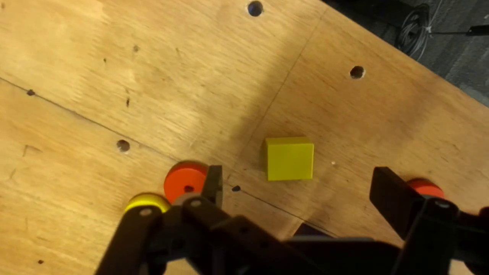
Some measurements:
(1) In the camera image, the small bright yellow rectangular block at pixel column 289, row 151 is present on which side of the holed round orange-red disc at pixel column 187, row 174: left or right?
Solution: right
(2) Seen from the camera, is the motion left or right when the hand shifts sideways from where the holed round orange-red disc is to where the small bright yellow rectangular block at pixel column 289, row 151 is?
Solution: right
